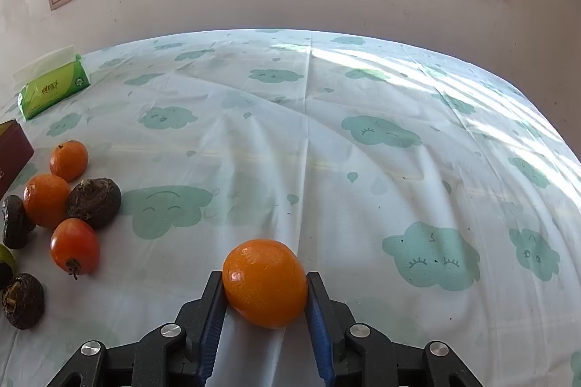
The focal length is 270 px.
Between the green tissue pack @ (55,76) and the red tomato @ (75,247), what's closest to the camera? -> the red tomato
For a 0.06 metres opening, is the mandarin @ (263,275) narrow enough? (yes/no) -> yes
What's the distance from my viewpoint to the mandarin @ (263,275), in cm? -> approximately 10.2 centimetres
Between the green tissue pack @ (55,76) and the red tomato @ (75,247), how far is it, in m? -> approximately 0.379 metres
